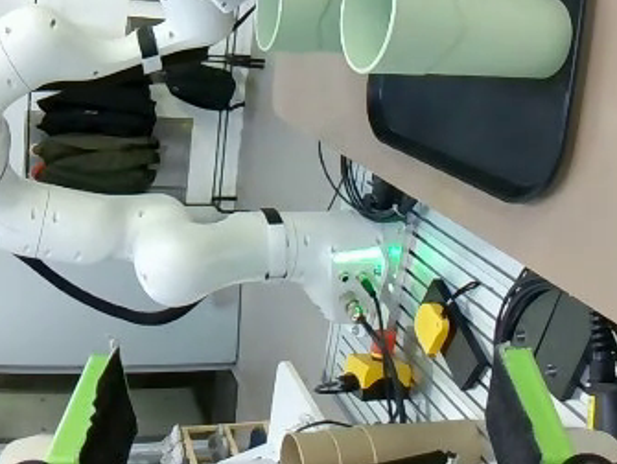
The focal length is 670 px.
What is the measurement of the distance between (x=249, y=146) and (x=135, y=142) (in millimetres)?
767

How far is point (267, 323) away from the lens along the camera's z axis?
13.248 feet

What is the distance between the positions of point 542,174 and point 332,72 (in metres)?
0.47

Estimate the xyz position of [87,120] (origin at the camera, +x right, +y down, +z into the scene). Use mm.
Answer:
(-1344, -665, 3878)

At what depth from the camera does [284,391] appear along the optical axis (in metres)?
1.34

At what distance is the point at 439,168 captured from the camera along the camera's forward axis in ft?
2.08

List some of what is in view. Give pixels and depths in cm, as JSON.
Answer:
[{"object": "tray", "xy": [512, 105], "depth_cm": 53.7}, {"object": "cups", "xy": [455, 21], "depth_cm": 42.0}]

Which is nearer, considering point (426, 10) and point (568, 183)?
point (426, 10)

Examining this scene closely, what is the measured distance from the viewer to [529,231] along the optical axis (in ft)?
1.72

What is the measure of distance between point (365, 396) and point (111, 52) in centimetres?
60.8

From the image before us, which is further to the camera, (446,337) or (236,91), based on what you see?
(236,91)

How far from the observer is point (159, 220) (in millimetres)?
939

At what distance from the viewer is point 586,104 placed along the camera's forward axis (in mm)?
456

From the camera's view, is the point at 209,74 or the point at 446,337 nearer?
the point at 446,337

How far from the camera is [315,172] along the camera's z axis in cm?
330.7

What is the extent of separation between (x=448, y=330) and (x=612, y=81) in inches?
19.59

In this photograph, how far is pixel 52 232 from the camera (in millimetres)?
889

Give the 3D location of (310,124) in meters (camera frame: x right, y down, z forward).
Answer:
(0.003, -0.160, 0.992)
